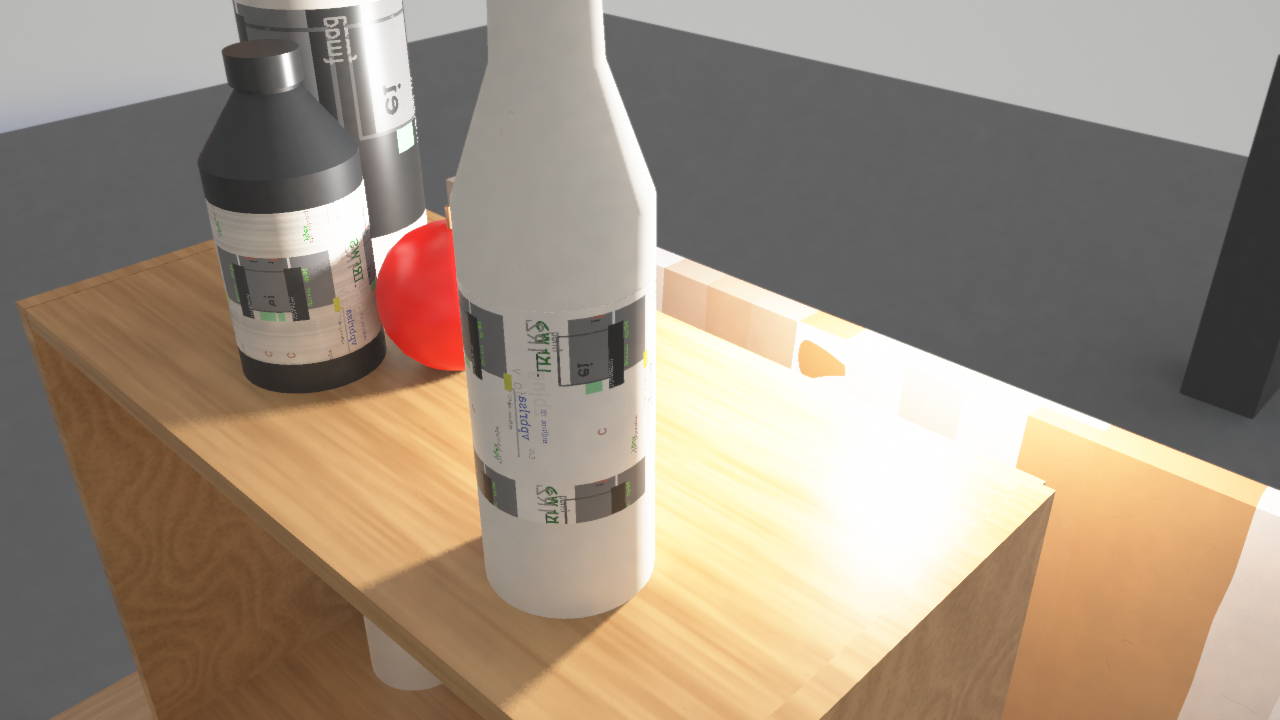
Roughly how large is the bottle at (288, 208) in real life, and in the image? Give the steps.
Actual size: about 15.0 cm
Opposite edges: (253, 40), (327, 389)
Size in pixels = sqrt((327 - 253)^2 + (389 - 40)^2) = 357 px
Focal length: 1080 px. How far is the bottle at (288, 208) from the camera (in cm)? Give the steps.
Distance = focal length * actual size / size in pixels = 1080 * 15.0 / 357 = 45.4 cm
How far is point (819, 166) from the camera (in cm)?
405.3
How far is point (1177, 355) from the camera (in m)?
2.83
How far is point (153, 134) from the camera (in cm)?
439.5
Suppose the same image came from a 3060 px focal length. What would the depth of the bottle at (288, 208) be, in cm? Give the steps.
Distance = focal length * actual size / size in pixels = 3060 * 15.0 / 357 = 128.6 cm
